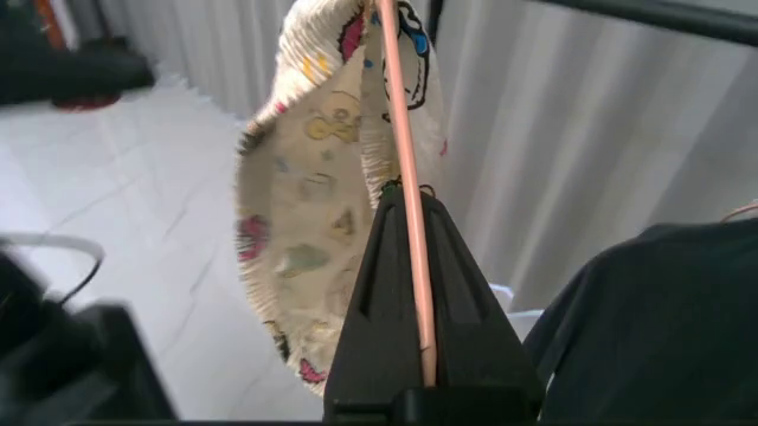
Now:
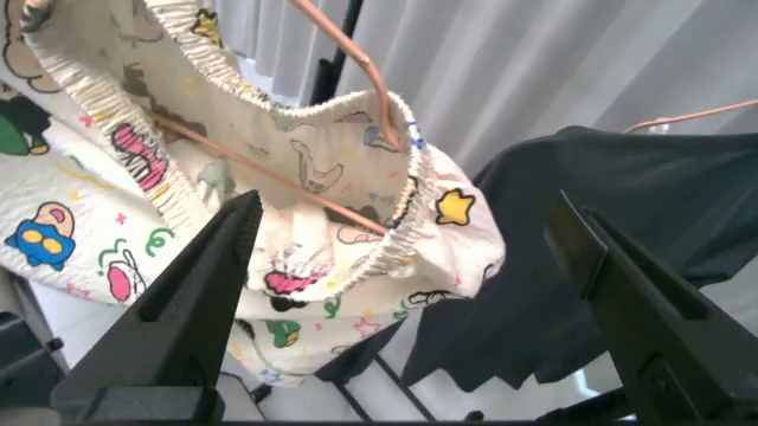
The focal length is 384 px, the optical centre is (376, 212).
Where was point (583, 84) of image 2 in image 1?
[649, 138]
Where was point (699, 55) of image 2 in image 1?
out of view
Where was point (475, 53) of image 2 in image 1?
[528, 131]
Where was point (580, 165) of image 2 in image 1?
[679, 256]
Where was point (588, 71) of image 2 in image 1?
[651, 126]
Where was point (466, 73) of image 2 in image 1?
[523, 150]
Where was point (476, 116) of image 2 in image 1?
[544, 187]
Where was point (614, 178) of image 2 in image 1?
[721, 261]
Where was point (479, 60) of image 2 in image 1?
[533, 136]
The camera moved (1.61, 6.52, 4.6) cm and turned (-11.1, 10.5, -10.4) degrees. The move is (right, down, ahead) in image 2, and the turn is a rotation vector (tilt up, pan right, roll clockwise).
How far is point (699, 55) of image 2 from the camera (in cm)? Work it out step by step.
In image 1: out of view, so can't triangulate
Estimated depth ≈ 79.4 cm
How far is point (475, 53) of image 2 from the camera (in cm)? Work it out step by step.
In image 1: (528, 131)
Lens distortion: small
Corrected for the turn = (528, 131) rotated by (11.1, -10.5, 10.4) degrees = (476, 80)
Parallax in y = 80 - 53 = 27 px
Pixels from centre = 80 - 212 = -132 px
Depth = (focal length * move down - pixels from centre * move ahead) / parallax = (384 * 6.52 - (-132) * 4.6) / 27 = (2503.68 - (-607.2)) / 27 = 3110.88 / 27 = 115.2 cm
